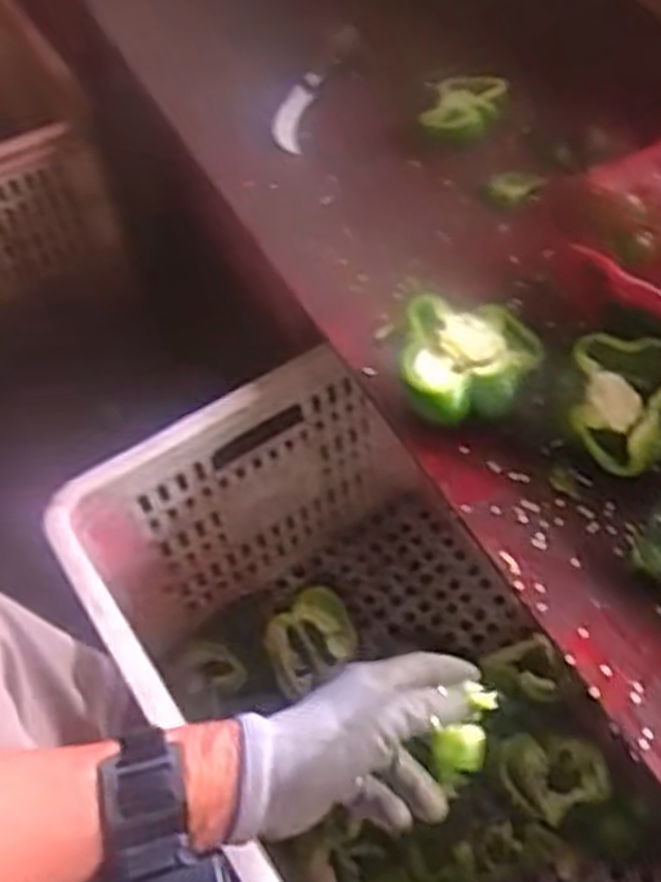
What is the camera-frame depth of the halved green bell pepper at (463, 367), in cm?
62.6
